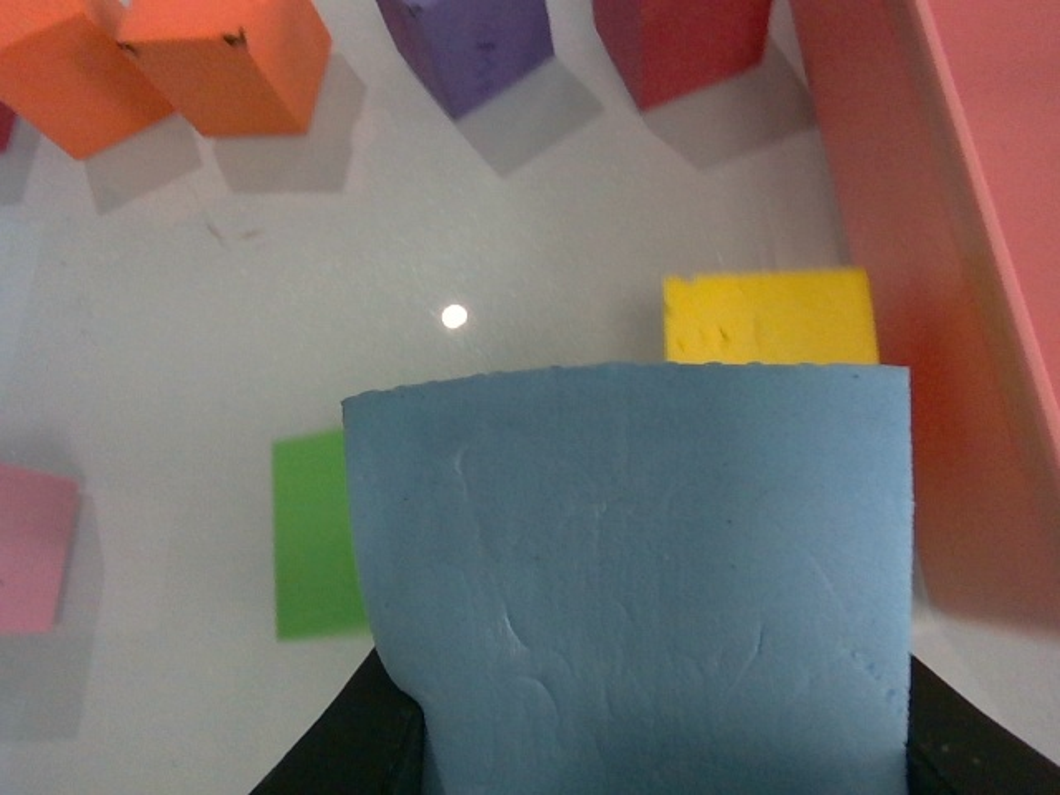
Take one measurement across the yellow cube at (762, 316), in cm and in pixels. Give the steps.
Physical size ≈ 5.9 cm
Edge pixels: (666, 316), (872, 316)
Size in pixels = 872 − 666 = 206 px
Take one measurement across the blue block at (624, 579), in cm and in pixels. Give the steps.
Physical size ≈ 5.6 cm
Edge pixels: (361, 579), (910, 579)
Size in pixels = 910 − 361 = 549 px
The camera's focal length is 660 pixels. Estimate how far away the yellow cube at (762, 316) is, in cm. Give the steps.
Depth = focal length × physical size ÷ size in pixels = 660 × 5.9 ÷ 206 = 18.9 cm
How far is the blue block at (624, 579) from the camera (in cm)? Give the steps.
Depth = focal length × physical size ÷ size in pixels = 660 × 5.6 ÷ 549 = 6.7 cm
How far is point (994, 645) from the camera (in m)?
0.218
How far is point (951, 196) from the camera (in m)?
0.163
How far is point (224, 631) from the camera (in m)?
0.264
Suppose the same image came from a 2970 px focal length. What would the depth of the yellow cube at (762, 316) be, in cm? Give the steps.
Depth = focal length × physical size ÷ size in pixels = 2970 × 5.9 ÷ 206 = 85.1 cm
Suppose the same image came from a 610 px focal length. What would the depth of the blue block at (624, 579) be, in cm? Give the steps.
Depth = focal length × physical size ÷ size in pixels = 610 × 5.6 ÷ 549 = 6.2 cm
